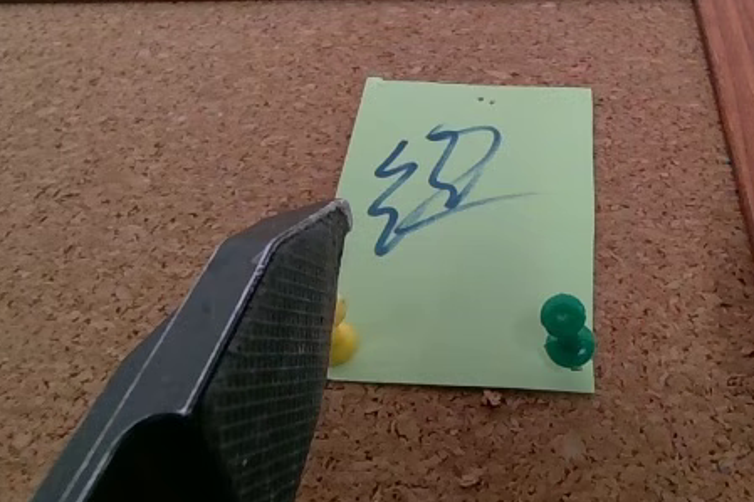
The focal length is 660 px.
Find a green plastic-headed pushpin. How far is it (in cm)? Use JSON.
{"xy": [571, 343], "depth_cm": 11.2}
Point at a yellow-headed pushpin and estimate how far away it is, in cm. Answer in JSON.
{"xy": [346, 351], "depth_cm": 11.8}
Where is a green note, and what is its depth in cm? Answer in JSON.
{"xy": [467, 183], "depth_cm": 14.4}
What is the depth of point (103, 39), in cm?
18.4
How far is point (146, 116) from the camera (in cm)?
16.3
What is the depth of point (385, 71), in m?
0.169
